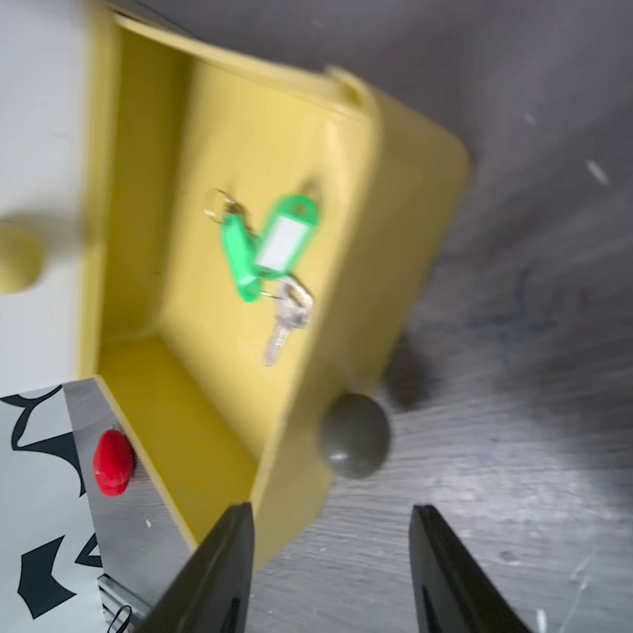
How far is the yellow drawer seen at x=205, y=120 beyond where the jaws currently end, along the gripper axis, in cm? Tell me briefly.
16.9 centimeters forward.
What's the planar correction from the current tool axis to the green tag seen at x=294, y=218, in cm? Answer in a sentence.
Move the gripper 2.1 centimeters to the left and 5.5 centimeters up.
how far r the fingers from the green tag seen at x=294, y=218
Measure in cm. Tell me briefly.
Approximately 11.1 centimeters.
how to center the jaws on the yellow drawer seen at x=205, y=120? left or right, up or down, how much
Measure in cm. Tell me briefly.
Move 7.9 centimeters to the left and 9.2 centimeters up.
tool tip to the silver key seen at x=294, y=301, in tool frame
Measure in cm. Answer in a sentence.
You'd move 2.4 centimeters to the left, 1.4 centimeters up and 10.2 centimeters forward.
